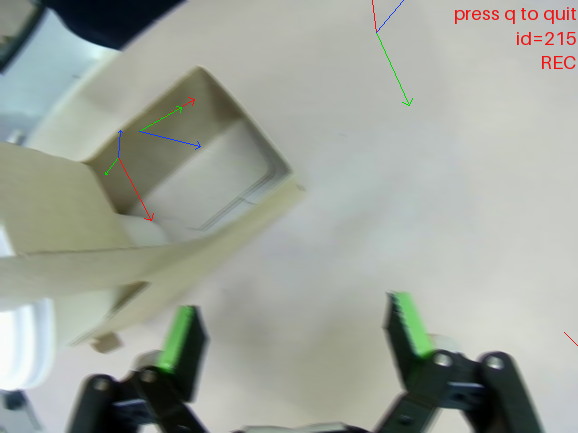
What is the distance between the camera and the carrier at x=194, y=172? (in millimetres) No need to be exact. ~261 mm
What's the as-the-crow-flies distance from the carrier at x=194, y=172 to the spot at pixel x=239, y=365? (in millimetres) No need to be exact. ~162 mm
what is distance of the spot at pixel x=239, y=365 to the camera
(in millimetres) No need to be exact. ~245 mm
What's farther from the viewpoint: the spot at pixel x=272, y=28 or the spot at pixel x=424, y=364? the spot at pixel x=272, y=28
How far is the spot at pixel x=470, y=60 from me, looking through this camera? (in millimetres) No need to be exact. ~234 mm
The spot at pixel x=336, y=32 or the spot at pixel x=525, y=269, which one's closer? the spot at pixel x=525, y=269
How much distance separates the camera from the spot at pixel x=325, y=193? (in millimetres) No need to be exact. ~245 mm
